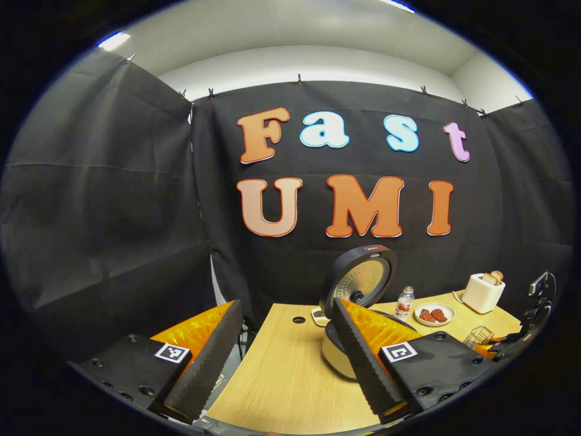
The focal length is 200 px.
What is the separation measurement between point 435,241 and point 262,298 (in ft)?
3.355

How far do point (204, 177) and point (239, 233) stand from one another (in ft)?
1.300

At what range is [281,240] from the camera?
93.1 cm

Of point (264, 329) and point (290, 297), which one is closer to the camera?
point (264, 329)

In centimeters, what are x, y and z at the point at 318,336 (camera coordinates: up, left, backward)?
(-50.8, -11.1, -60.1)

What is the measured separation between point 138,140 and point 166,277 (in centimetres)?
65.5

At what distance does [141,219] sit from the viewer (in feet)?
1.854

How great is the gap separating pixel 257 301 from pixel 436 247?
106.7cm

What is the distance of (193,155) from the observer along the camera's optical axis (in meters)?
0.940

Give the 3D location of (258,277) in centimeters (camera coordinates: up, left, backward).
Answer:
(-37.3, 17.4, -100.8)

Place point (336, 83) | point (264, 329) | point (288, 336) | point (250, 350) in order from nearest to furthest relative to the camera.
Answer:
point (250, 350) → point (288, 336) → point (264, 329) → point (336, 83)

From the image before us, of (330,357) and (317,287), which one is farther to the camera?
(317,287)

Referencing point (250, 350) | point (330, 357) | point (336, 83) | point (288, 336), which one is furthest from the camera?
point (336, 83)

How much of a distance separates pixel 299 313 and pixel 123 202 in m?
0.895

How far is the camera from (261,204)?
92.6 cm

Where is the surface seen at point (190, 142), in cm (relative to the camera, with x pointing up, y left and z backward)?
(49.5, 57.0, -92.5)

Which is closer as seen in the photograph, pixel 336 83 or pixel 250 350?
pixel 250 350

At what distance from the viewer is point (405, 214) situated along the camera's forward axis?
80.1 centimetres

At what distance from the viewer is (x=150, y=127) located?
60.0cm

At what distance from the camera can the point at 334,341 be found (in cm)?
39.7

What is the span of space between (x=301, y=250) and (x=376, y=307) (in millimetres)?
503

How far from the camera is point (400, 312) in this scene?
0.575 metres

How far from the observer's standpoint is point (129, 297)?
42.7 cm
